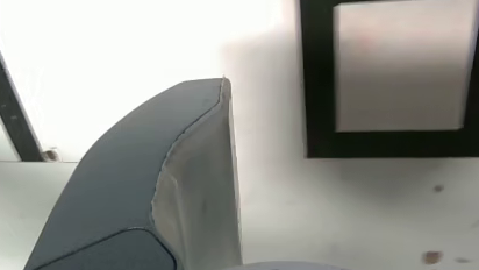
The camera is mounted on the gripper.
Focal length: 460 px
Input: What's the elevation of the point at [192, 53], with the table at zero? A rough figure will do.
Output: approximately 0 cm
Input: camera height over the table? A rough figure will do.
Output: approximately 21 cm
